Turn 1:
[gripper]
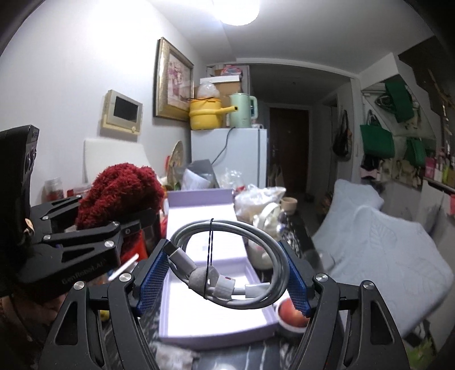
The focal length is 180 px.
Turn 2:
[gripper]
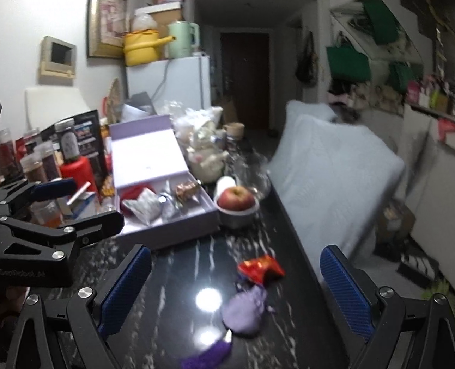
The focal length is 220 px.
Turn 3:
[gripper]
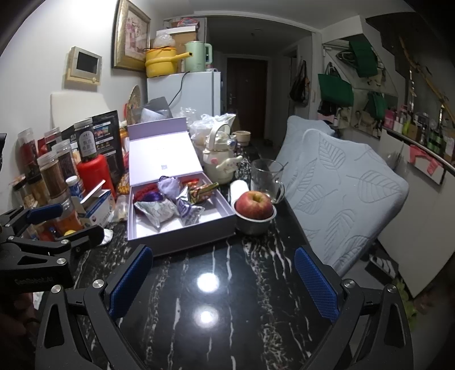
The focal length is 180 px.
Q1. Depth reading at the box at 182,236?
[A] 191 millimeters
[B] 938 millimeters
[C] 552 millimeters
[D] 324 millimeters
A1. D

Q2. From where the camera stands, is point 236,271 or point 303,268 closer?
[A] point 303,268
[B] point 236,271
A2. A

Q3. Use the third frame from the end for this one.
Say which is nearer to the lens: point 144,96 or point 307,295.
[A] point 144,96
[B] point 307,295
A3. B

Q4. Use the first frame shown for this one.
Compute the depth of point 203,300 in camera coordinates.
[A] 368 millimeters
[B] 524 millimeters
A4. A

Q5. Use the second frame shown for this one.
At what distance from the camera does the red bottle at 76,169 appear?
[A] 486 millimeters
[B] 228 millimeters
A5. A

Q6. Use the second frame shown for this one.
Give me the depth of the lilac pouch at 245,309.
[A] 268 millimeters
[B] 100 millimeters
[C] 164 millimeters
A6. A

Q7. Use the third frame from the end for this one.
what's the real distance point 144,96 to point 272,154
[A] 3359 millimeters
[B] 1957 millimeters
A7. A

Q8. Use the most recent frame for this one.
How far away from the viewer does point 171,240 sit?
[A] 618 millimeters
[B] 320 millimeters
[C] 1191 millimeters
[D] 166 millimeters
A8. B

